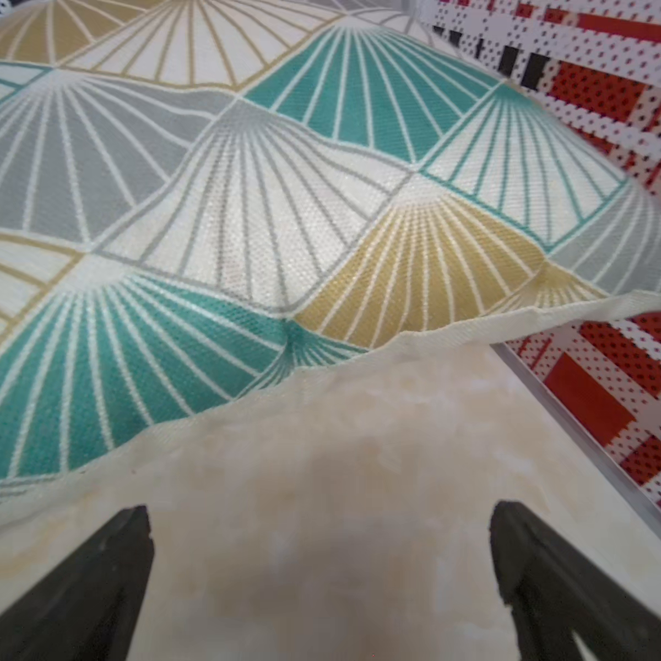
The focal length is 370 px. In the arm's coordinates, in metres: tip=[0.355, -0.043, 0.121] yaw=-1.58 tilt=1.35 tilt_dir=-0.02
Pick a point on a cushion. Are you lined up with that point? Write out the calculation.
Cushion: pixel (185, 229)
Where the gripper would land if lowered straight down: (299, 654)
Gap right in the picture ≈ -0.047 m
Gap up in the picture ≈ 0.076 m
Picture right, in the arm's axes = (cos(yaw), sin(yaw)) = (cos(-1.58), sin(-1.58)) = (-0.009, -1.000)
Picture up, in the arm's axes = (-sin(yaw), cos(yaw)) = (1.000, -0.009)
Move = gap right × picture right + gap up × picture up = -0.047 × (-0.009, -1.000) + 0.076 × (1.000, -0.009) = (0.076, 0.046) m
Target = tip + move = (0.355, -0.043) + (0.076, 0.046) = (0.431, 0.003) m
Length of the move = √(0.076² + 0.046²) = 0.089 m
Lined up (within 0.02 m)? 0.089 ≥ 0.02, so no
